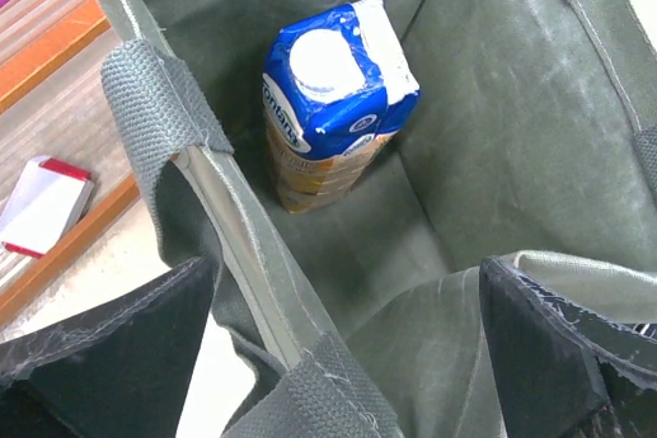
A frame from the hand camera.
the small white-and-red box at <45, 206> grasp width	5 cm.
